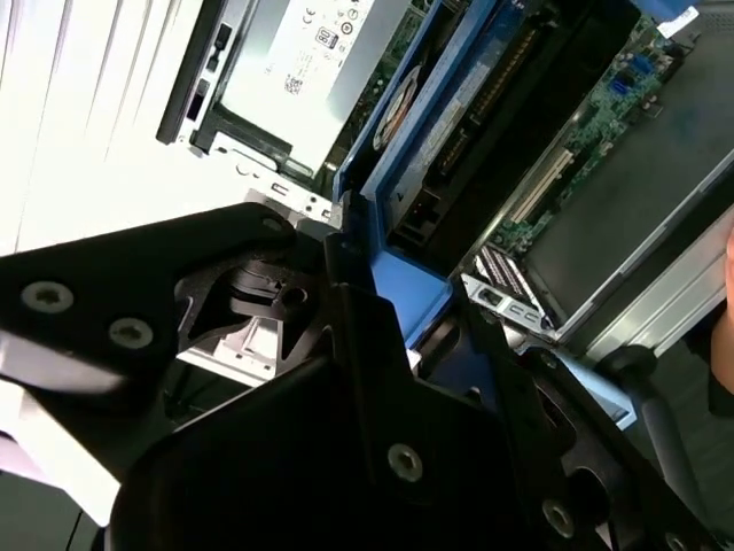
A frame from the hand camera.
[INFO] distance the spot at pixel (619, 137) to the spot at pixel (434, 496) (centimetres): 47.6
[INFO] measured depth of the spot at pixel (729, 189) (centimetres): 30.7
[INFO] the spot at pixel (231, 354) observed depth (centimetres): 59.1
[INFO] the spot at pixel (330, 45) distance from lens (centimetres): 27.2
